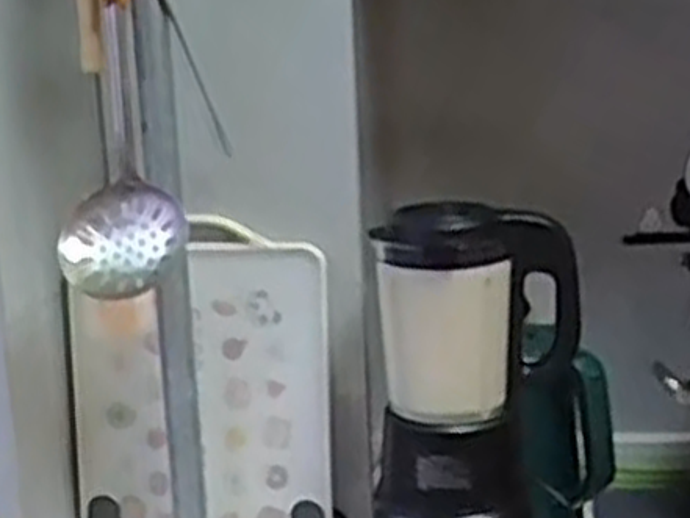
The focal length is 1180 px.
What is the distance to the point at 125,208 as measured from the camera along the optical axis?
1.03 meters

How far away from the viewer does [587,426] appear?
126.4 centimetres

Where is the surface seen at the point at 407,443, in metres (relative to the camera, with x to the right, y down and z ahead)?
(0.058, 0.171, 1.092)

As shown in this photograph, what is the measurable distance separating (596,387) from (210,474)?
1.363 feet

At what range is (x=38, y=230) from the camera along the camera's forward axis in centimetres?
113.1

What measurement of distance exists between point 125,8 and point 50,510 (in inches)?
20.67

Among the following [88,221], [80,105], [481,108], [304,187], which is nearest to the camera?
[88,221]

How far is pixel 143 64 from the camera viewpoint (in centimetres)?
107.1

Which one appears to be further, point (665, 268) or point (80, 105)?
point (665, 268)

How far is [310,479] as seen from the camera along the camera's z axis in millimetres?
1206

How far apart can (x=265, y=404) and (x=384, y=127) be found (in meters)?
0.63

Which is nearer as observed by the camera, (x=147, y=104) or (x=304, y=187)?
(x=147, y=104)

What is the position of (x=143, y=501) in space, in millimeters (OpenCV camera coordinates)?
(-213, 256, 1236)

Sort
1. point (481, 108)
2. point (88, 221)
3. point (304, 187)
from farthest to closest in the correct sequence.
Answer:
1. point (481, 108)
2. point (304, 187)
3. point (88, 221)

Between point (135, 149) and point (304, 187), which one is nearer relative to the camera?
point (135, 149)

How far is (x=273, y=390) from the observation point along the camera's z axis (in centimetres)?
119.8

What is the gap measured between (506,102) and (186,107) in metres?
0.60

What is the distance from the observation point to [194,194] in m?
1.17

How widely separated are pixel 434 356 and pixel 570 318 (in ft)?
0.53

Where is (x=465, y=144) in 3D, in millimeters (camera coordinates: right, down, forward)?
(174, -165, 1708)

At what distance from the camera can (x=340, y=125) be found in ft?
4.45

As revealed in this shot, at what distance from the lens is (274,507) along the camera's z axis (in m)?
1.21

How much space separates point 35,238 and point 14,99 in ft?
0.44
